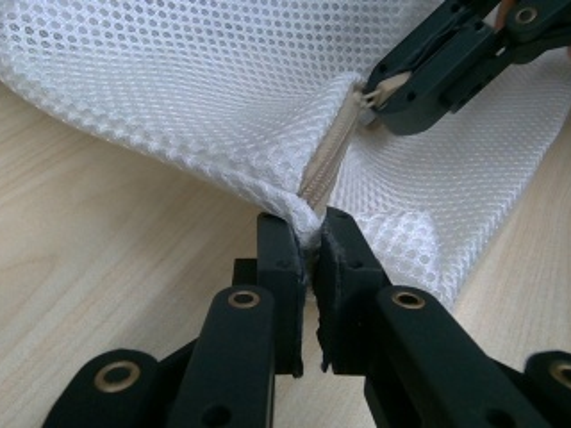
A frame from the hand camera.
> Guess how far the surface at 516,280 is from the lens. Give it in cm. Just the number.
15.9
> Of the surface at 505,49 and the surface at 232,159, which lies nearer to the camera?
surface at 232,159
> Let me know the depth of the surface at 182,54. Give it in cm. Just the number.
17.1
